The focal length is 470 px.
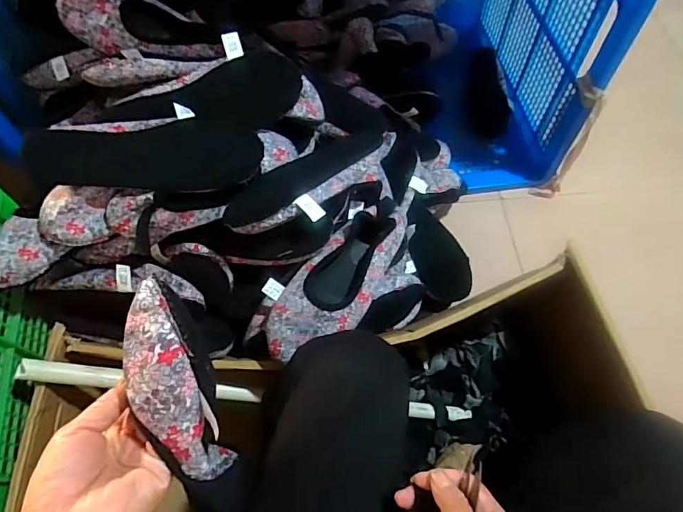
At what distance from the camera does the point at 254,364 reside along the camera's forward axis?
0.611 m

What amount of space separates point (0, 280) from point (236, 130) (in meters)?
0.338

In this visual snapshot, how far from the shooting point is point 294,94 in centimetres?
64.2

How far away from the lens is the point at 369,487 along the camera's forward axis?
0.427m

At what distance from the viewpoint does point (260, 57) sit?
23.97 inches

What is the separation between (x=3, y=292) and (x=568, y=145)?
3.340 ft

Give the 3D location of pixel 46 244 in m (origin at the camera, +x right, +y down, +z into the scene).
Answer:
(-0.354, -0.014, 0.571)

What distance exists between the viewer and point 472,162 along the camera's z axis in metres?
1.113

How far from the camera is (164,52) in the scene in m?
0.731

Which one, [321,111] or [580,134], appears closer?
[321,111]

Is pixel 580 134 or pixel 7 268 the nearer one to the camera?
pixel 7 268

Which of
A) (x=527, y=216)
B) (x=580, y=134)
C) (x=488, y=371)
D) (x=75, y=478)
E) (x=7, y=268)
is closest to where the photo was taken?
(x=75, y=478)

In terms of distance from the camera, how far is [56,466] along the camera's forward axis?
0.990ft

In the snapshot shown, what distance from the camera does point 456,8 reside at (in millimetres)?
1268

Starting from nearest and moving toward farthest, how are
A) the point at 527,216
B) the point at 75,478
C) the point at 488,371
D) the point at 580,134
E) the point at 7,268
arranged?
the point at 75,478 < the point at 7,268 < the point at 488,371 < the point at 580,134 < the point at 527,216

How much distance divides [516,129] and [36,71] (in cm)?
99.1

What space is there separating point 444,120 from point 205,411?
0.996 m

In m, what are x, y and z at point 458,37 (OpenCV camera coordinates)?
(0.321, -0.595, 1.270)

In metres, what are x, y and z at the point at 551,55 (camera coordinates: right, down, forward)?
(0.448, -0.426, 0.987)

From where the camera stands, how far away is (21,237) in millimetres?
576

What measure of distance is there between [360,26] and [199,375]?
831 millimetres

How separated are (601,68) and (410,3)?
1.525 feet

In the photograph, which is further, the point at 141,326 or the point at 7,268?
the point at 7,268
